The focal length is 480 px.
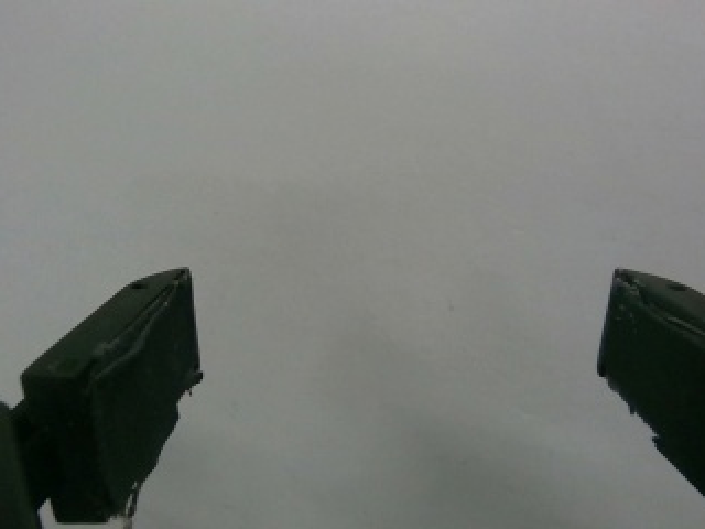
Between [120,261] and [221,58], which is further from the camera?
[221,58]

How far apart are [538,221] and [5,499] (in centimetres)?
17.5

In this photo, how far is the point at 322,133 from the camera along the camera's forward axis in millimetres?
202

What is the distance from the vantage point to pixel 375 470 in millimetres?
134

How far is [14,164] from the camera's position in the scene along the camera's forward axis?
0.186m

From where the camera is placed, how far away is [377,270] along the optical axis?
0.551 ft

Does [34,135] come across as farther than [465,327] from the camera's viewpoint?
Yes

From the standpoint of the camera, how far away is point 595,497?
0.436 ft

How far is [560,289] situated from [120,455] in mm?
146

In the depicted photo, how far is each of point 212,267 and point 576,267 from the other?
129 millimetres

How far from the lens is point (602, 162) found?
0.200 metres

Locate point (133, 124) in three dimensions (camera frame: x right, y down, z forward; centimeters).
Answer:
(-9.2, -5.9, 20.0)

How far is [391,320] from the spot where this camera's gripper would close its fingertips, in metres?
0.047

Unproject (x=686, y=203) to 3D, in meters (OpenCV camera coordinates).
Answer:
(0.134, -0.024, 0.190)

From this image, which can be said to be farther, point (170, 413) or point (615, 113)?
point (615, 113)

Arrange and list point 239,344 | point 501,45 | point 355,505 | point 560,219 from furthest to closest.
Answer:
point 501,45, point 560,219, point 239,344, point 355,505

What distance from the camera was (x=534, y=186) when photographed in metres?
0.191

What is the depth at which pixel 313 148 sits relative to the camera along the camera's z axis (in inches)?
7.75

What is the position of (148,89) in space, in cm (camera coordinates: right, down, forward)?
(-9.0, -7.8, 21.2)

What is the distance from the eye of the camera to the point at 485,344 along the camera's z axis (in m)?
0.155

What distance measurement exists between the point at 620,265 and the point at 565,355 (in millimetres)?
45

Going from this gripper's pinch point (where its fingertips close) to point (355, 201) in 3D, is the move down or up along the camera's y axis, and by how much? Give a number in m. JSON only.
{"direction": "up", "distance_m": 0.030}

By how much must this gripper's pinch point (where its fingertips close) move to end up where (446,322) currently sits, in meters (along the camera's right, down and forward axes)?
(0.021, 0.013, 0.046)

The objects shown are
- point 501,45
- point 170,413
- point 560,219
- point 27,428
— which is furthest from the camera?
point 501,45

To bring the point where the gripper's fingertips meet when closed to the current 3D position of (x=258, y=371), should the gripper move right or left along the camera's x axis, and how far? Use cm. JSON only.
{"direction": "left", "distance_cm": 3.8}

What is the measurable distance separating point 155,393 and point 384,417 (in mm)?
80

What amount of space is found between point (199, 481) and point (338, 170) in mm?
120
